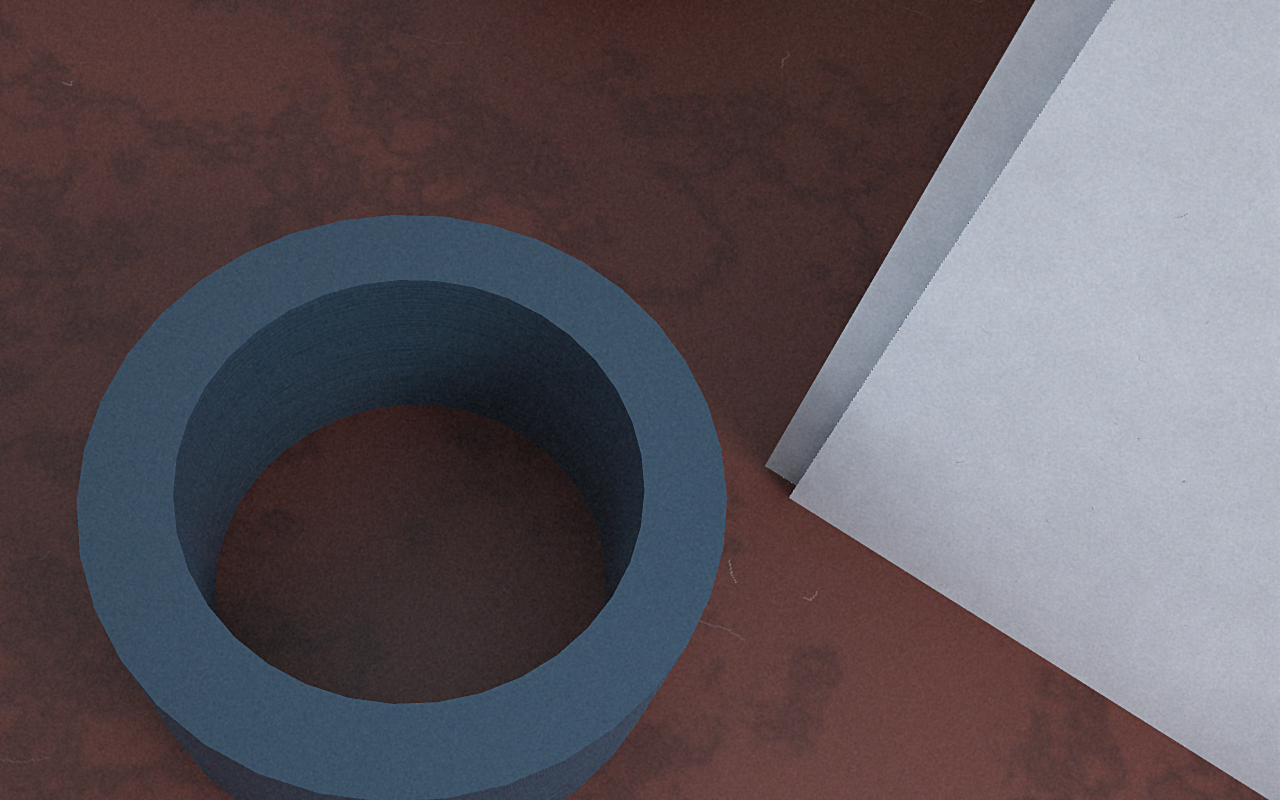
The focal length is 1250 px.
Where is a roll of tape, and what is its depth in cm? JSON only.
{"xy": [351, 354], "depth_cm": 24.1}
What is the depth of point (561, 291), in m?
0.227
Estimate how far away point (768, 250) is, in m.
0.299
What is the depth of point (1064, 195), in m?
0.169
